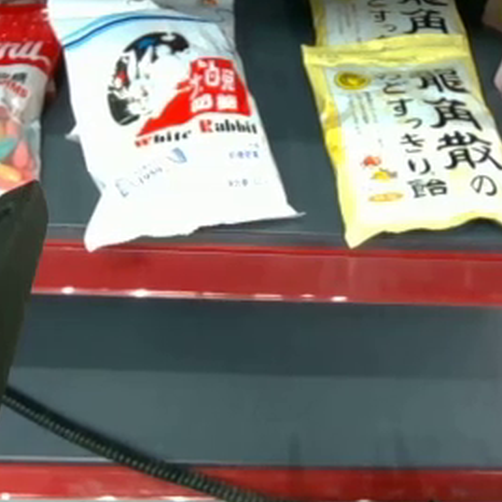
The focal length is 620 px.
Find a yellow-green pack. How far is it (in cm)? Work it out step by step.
Location: (417, 150)
Edge pixels: (327, 146), (496, 128)
Size in the image = √((496 - 327)² + (146 - 128)²) = 170 px
Real size ≈ 10.3 cm
Depth = focal length × real size / size in the image = 620 × 10.3 / 170 = 37.6 cm
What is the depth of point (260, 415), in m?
0.585
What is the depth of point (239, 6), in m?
0.465
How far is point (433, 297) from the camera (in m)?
0.348
